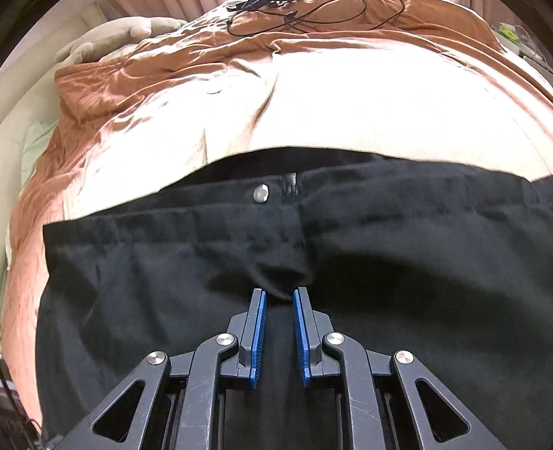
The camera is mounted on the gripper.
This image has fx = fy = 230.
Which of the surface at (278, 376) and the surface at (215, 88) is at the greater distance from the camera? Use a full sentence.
Of the surface at (278, 376) and the surface at (215, 88), the more remote from the camera is the surface at (215, 88).
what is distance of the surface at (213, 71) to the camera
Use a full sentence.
From the viewpoint of this photo, the surface at (213, 71) is 13.1 inches away.
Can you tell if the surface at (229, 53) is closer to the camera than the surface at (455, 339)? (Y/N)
N.
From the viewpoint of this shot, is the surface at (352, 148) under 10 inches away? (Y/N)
Y.
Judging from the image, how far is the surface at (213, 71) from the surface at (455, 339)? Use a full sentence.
The estimated distance from the surface at (455, 339) to the surface at (213, 71) is 18.4 inches.
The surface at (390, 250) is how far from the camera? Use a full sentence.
Along the camera's viewing axis, the surface at (390, 250) is 3.8 inches out.
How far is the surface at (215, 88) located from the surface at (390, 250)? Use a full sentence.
The distance of the surface at (215, 88) from the surface at (390, 250) is about 12.8 inches.
